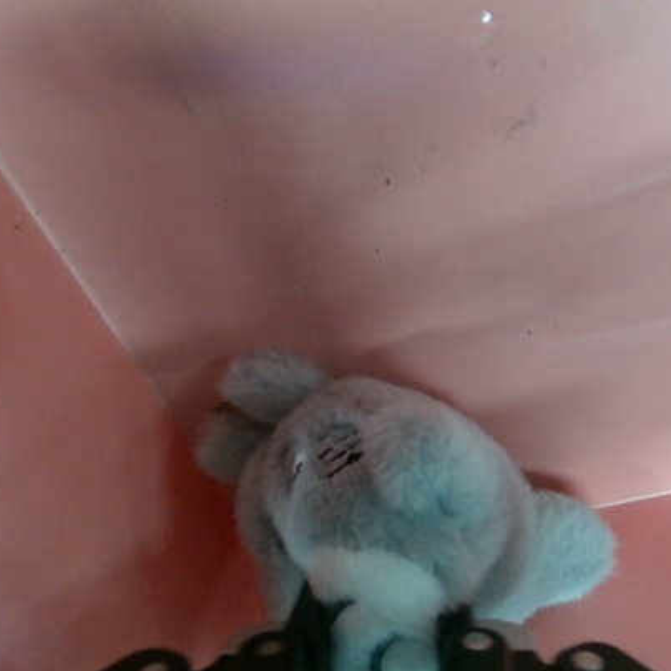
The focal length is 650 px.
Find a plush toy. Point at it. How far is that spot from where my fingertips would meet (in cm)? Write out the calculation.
Where the fingertips would meet: pixel (388, 592), depth ~ 16.4 cm
Plush toy: pixel (377, 497), depth ~ 13.6 cm
Forward = object depth - fingertip depth = 13.6 - 16.4 = -2.8 cm
Right of the fingertips ~ 0.0 cm
Down from the fingertips ~ -3.0 cm
Distance = sqrt(forward**2 + right**2 + down**2) = sqrt((-2.8)**2 + 0.0**2 + (-3.0)**2) = 4.1 cm
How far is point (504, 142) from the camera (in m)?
0.139
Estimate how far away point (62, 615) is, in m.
0.137
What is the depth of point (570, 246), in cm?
15.4
